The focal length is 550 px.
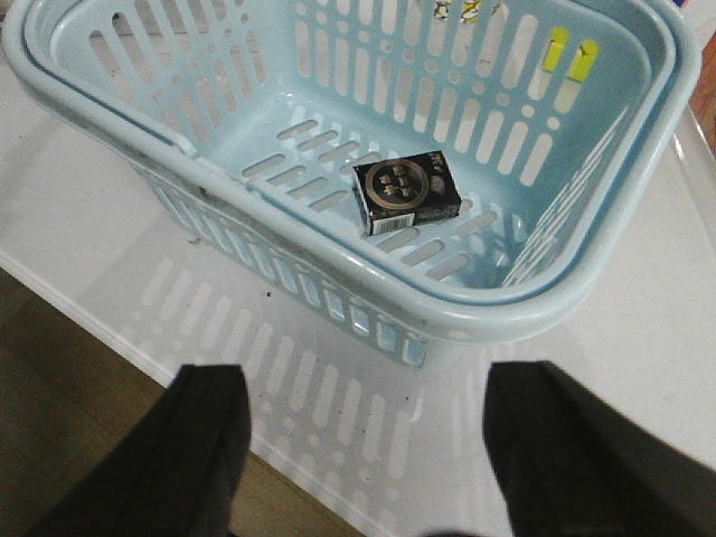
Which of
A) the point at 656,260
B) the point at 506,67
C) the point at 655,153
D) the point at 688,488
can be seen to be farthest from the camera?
the point at 656,260

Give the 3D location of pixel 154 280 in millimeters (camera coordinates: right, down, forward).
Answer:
(-150, 19, 416)

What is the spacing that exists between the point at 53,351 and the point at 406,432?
3.494 ft

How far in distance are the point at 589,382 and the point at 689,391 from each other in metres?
0.07

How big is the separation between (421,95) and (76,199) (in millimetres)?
288

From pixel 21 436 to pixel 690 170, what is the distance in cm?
121.3

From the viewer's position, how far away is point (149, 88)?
1.214ft

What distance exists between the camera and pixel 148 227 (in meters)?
0.44

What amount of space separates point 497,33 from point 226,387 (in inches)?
12.39

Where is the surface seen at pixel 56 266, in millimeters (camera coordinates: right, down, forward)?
(-226, 9, 422)

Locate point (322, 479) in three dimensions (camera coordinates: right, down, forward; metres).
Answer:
(-0.020, 0.142, 0.351)

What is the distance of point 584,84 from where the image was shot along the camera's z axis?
1.101 feet

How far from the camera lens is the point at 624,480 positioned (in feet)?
0.25

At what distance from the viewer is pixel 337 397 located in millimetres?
375

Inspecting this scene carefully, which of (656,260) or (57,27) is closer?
(57,27)

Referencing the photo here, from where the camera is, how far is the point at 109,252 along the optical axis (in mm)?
428

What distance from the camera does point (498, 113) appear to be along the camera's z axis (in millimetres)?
391

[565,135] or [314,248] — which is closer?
[314,248]

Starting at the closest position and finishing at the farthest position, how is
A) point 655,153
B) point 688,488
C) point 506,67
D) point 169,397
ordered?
point 688,488 < point 169,397 < point 655,153 < point 506,67

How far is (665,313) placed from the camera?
15.92 inches

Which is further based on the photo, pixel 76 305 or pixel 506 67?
pixel 76 305

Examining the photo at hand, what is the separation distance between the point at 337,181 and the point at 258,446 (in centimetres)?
21.2

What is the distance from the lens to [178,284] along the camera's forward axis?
41.5cm
